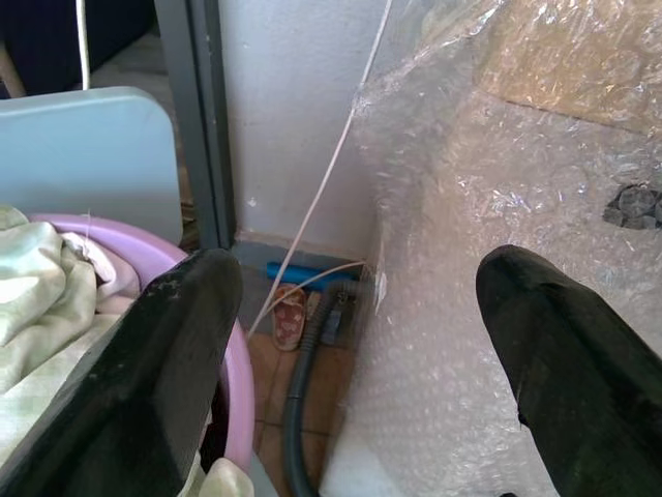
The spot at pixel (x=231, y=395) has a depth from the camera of 251 mm.
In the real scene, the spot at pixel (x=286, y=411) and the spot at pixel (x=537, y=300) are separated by 812 mm, point to point.
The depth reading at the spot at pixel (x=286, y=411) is 817 mm.
